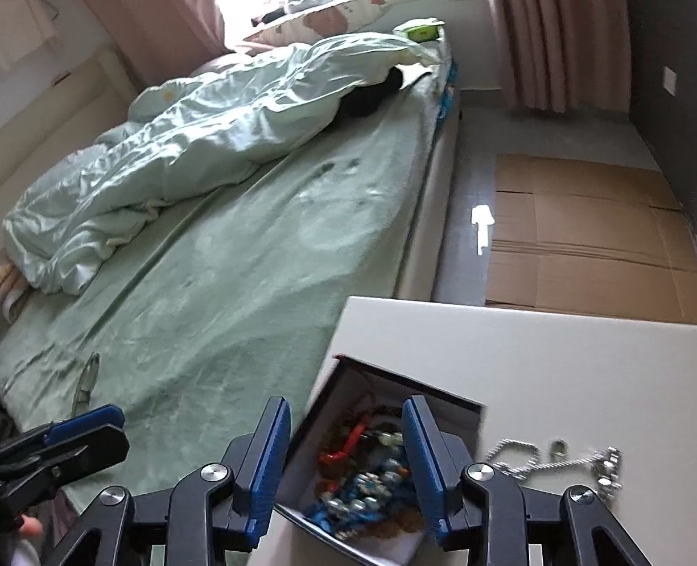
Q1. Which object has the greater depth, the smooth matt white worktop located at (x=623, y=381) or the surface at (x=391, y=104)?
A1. Looks like the surface at (x=391, y=104).

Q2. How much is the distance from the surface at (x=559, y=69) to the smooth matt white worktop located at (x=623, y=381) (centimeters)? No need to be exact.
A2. That's roughly 141 centimeters.

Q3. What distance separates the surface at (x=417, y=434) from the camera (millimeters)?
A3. Close to 95 millimeters.

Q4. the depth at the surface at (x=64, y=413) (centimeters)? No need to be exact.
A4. Depth: 39 centimeters.

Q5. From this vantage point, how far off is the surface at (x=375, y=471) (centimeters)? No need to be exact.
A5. Estimated at 20 centimeters.

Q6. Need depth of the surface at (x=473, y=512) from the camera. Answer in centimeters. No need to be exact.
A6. About 7 centimeters.

